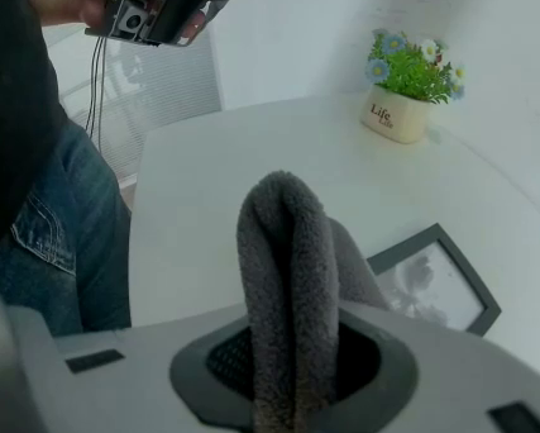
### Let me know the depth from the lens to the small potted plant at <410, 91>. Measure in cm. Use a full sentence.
Along the camera's viewing axis, the small potted plant at <410, 91> is 21.9cm out.

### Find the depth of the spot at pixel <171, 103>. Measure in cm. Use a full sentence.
In camera coordinates, the spot at pixel <171, 103> has a depth of 126.1cm.

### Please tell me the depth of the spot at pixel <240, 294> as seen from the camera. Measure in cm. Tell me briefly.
The spot at pixel <240, 294> sits 14.9cm from the camera.

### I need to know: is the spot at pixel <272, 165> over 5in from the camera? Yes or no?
Yes

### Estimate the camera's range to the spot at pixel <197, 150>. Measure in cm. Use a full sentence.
Measured from the camera, the spot at pixel <197, 150> is 28.1cm away.

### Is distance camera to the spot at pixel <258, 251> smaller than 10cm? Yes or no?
Yes

